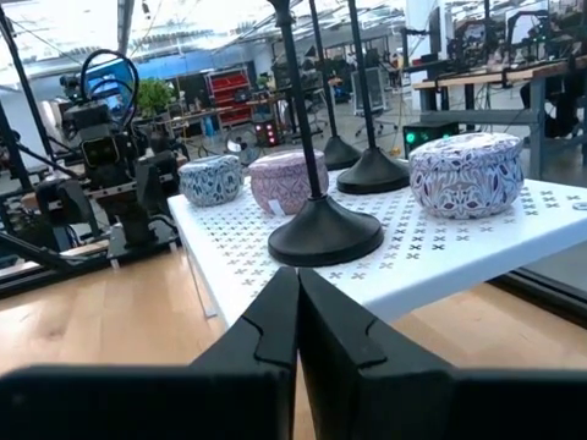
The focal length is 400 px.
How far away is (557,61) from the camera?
2957mm

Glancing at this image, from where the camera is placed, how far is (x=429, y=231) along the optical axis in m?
0.230

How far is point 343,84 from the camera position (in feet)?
19.396

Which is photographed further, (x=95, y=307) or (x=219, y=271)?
(x=95, y=307)

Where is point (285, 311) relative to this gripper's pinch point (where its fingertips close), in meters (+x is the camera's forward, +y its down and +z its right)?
(-0.032, 0.000, -0.003)

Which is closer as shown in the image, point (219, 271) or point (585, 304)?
point (219, 271)

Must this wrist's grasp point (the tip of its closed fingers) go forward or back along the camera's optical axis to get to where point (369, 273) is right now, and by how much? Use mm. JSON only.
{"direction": "forward", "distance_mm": 86}

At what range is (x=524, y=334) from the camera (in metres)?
0.366

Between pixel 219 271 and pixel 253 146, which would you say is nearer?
pixel 219 271

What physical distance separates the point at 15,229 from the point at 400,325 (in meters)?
1.991

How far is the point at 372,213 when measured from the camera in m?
0.277

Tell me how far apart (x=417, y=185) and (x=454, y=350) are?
190 millimetres

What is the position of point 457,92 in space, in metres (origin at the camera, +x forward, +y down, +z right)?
(3.714, -1.163, 1.485)

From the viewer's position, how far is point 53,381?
0.033 metres

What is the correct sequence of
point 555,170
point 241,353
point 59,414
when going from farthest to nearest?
point 555,170, point 241,353, point 59,414

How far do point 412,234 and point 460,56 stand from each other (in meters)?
3.920

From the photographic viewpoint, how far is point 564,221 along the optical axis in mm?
213

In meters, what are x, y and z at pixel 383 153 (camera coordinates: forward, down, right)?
(0.335, -0.055, 0.073)

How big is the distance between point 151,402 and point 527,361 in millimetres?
374

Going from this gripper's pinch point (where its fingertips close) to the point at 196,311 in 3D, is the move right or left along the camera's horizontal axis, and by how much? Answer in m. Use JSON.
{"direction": "left", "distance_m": 0.126}

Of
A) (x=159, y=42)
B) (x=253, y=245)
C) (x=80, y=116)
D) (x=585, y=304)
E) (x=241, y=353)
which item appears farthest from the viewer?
(x=159, y=42)

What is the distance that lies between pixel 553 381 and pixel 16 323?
0.679m

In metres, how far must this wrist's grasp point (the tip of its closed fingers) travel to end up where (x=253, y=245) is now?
0.152

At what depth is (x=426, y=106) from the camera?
3.774 meters

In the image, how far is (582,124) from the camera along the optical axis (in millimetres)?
3321

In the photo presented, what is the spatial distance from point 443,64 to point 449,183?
388.2 cm

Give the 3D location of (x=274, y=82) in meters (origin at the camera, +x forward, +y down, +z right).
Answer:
(5.189, -1.806, -0.259)
